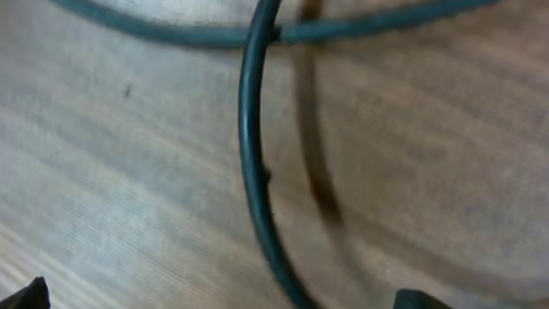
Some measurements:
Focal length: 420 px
Query: Tell me how far into the scene the spot at x=475, y=108 sits, measured from the camera. (Unit: cm) A rough figure will do. Leave out the unit.
Result: 11
Query: Compute the norm of the vector from the spot at x=136, y=203 to the spot at x=140, y=175. (Unit: cm) A rough figure will do. Leave out the unit.
Result: 1
Query: At what distance from the camera does the spot at x=136, y=203 appear? (Unit: cm) A rough figure will do. Leave out the unit.
Result: 14
Query: Give me the range from the camera to the spot at x=140, y=175. (Unit: cm) A rough figure will do. Leave out the unit.
Result: 14
